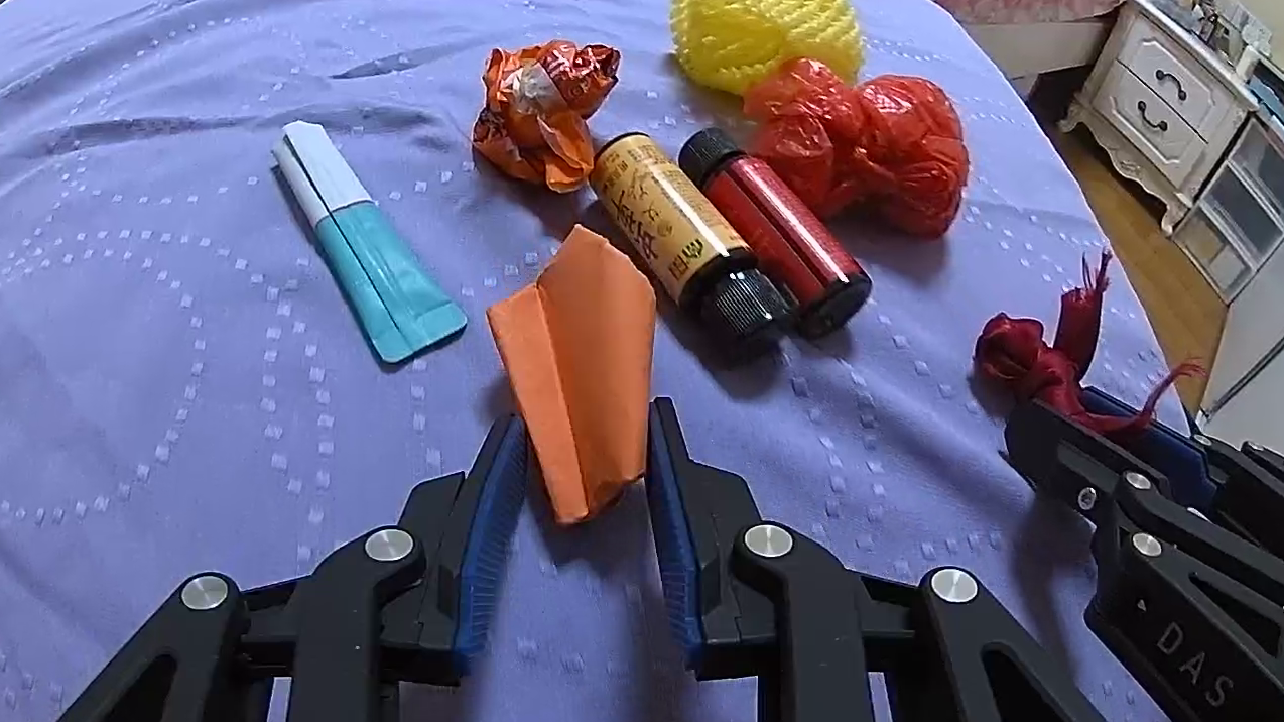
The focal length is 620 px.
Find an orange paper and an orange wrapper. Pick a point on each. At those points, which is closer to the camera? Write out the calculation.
Orange paper: at (575, 336), depth ≈ 12.3 cm
Orange wrapper: at (531, 131), depth ≈ 16.8 cm
Depths: 12.3 < 16.8
Closer to the camera: orange paper
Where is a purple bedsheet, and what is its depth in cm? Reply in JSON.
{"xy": [72, 368], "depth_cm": 12.7}
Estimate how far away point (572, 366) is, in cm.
12.1
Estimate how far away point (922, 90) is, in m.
0.172
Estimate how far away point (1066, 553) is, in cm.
11.3
